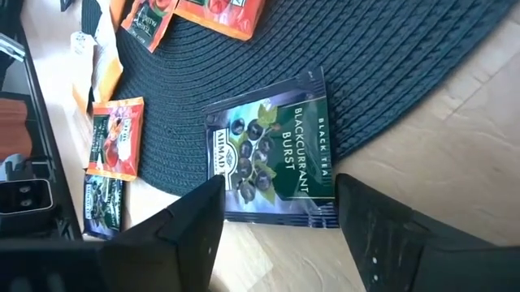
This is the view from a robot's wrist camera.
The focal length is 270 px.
If I'm looking through this camera, how far away is the dark sachet at (268, 145)? Tell me briefly.
Depth: 4.8 in.
For alignment with the dark sachet at (268, 145), how should the TCP move across and up or down in its own frame? Answer in a sentence.
Move the gripper 0.3 in to the left and 0.5 in up.
